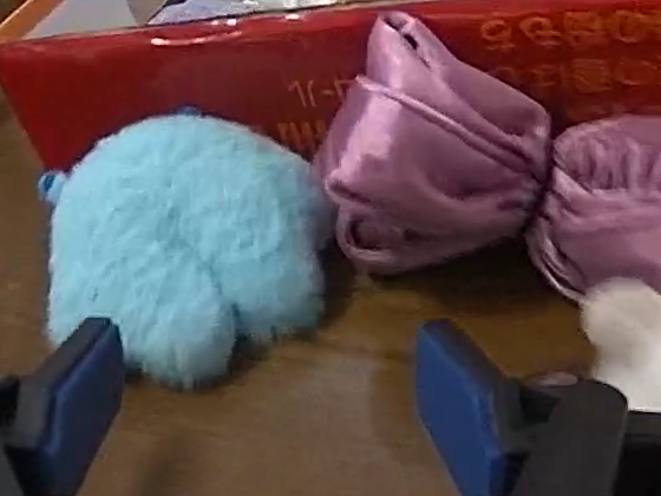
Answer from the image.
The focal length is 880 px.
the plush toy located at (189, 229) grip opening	79 mm
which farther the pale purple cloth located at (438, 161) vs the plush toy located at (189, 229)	the plush toy
